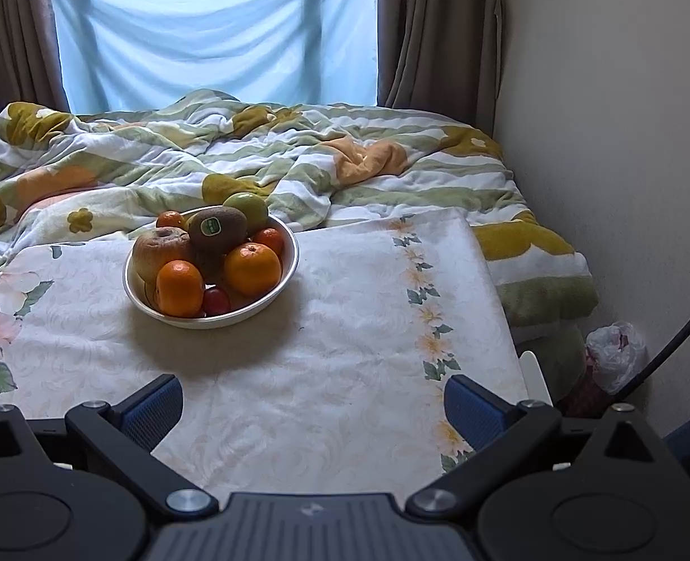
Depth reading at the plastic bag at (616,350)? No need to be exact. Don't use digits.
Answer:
seven hundred twenty millimetres
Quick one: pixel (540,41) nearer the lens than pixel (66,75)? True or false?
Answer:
true
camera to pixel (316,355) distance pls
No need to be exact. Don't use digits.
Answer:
three hundred eighty-eight millimetres
